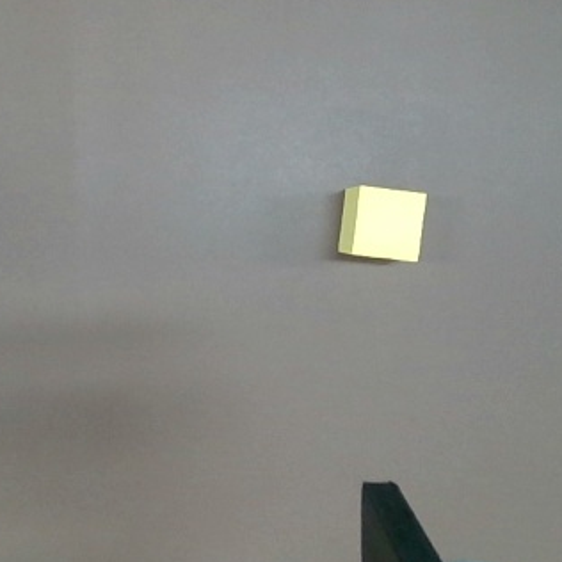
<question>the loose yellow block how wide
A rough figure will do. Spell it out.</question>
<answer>Eight centimetres</answer>
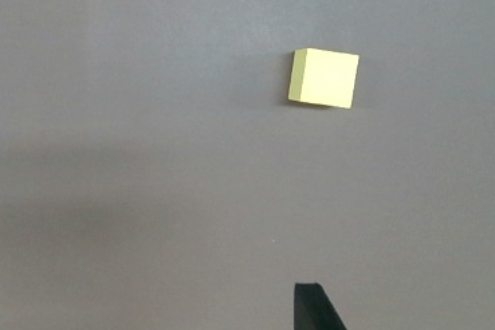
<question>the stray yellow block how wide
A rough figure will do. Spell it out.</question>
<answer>Eight centimetres</answer>
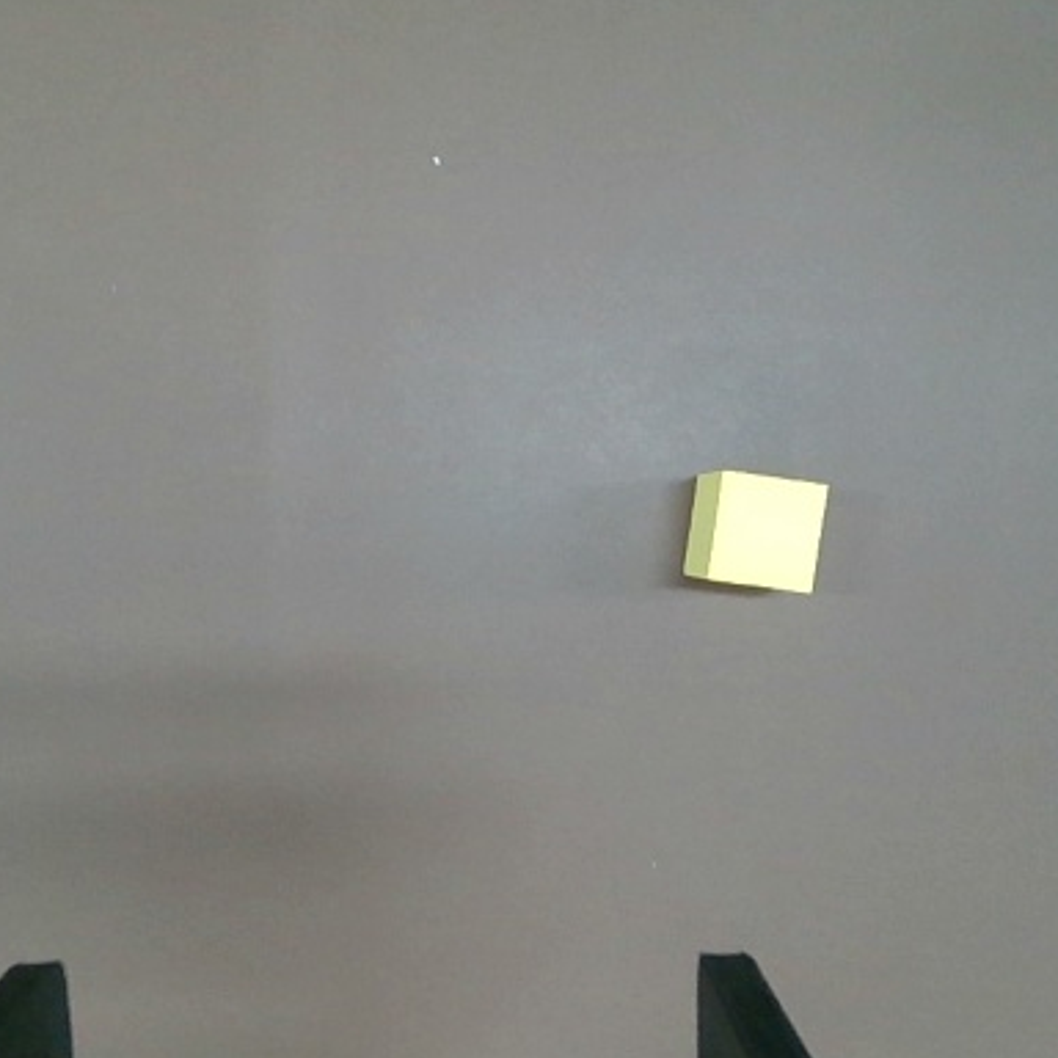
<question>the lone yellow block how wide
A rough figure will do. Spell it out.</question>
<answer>Seven centimetres</answer>
